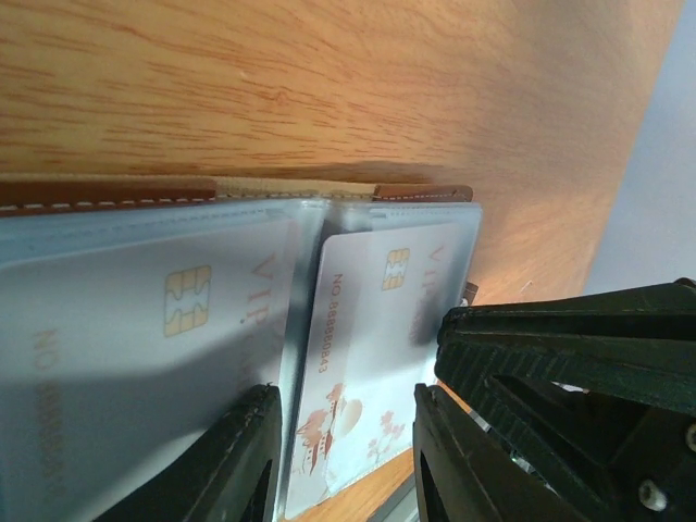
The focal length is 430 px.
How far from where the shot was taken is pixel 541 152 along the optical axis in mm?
232

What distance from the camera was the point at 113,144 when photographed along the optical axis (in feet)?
0.203

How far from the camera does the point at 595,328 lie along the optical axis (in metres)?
0.128

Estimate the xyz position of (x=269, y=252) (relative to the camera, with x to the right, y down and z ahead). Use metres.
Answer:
(-0.014, -0.001, 0.081)

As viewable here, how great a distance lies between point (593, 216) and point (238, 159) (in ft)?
1.589

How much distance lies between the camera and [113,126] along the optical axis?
61 mm

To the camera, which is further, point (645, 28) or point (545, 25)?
point (645, 28)

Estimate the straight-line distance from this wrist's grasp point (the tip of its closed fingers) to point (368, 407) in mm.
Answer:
34

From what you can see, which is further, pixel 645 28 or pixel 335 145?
pixel 645 28

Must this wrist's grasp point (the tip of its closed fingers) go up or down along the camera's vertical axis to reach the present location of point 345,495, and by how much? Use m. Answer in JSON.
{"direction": "down", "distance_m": 0.060}

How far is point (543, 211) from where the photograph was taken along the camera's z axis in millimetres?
276

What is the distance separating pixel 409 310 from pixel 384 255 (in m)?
0.025

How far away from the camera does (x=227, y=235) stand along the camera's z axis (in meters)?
0.072

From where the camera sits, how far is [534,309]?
0.132m

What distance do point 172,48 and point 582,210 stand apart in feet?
1.359

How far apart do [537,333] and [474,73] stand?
0.288 ft

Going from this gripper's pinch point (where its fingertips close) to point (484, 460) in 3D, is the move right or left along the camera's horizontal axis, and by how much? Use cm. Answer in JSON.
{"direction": "right", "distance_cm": 2.0}

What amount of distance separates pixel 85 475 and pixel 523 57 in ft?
0.633

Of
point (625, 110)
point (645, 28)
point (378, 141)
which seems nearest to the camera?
point (378, 141)

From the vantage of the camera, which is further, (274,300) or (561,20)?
(561,20)

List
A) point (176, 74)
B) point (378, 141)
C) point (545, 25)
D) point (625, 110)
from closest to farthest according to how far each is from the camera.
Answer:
point (176, 74)
point (378, 141)
point (545, 25)
point (625, 110)

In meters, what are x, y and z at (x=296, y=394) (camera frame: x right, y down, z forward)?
(-0.012, 0.033, 0.104)

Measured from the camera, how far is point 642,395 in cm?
10.2

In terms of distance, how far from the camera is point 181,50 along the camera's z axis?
0.065 m

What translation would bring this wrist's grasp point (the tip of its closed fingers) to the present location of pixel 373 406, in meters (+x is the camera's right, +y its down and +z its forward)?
(0.008, 0.011, 0.033)

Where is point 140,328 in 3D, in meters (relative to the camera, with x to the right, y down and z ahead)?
(-0.030, 0.011, 0.063)

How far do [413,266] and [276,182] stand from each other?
4.8 centimetres
